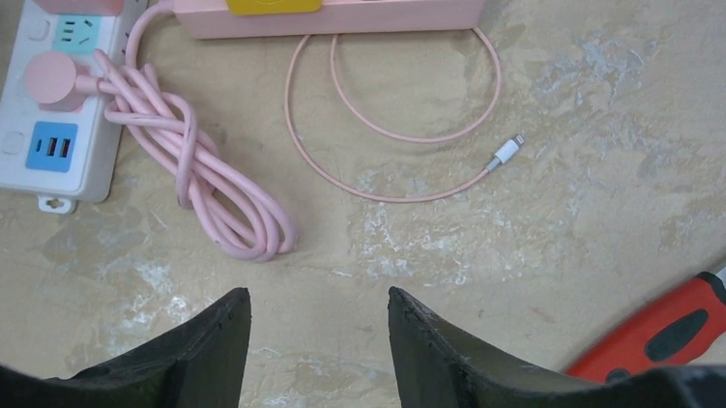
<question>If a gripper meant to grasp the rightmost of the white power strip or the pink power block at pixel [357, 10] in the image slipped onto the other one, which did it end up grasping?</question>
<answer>the white power strip</answer>
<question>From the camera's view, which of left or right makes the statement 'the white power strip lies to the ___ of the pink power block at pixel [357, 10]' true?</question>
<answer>left</answer>
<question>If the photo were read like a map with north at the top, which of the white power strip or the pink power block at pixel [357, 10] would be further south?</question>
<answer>the white power strip</answer>
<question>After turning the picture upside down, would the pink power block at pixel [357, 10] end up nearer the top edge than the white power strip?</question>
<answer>no</answer>
